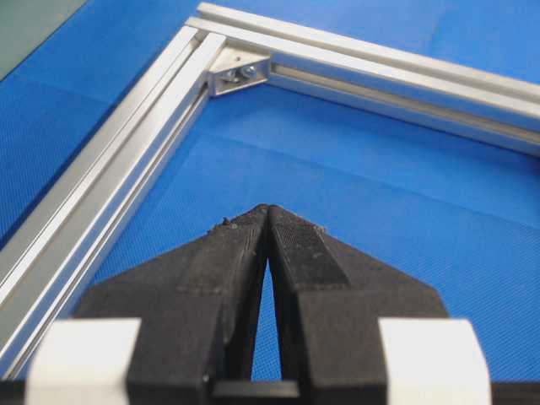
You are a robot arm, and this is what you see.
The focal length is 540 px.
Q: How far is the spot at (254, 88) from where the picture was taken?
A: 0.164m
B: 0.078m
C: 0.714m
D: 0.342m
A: D
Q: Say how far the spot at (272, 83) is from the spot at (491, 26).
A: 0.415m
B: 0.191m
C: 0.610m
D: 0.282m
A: B
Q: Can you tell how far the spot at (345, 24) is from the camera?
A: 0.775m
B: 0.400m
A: B
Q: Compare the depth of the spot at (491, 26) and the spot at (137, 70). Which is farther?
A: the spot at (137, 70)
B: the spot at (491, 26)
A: B
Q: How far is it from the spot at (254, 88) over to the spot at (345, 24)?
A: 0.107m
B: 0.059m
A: A
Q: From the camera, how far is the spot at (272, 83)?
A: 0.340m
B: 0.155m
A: A
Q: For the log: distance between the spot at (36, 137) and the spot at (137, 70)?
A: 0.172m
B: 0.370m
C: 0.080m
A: C
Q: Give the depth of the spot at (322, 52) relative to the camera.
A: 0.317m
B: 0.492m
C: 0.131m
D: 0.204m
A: A
